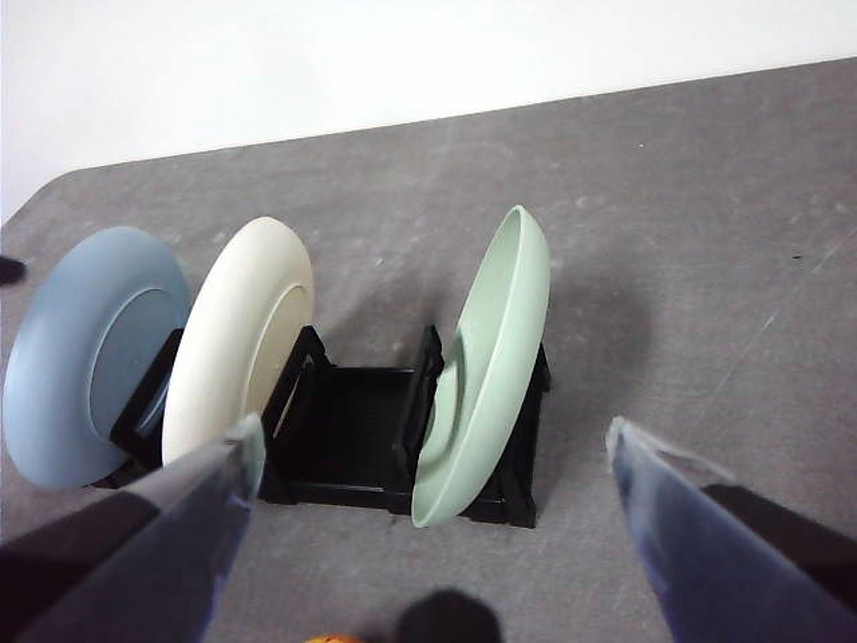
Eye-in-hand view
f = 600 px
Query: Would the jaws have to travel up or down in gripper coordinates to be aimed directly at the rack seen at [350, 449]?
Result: Down.
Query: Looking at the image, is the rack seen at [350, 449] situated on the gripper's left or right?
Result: Left.
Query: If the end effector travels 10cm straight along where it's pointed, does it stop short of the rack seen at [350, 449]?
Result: Yes.
